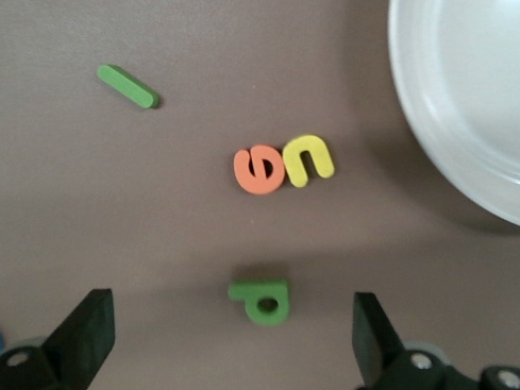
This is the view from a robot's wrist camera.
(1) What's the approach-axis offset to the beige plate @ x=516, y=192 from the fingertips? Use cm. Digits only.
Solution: 3.7
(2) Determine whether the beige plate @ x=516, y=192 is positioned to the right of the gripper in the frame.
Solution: Yes
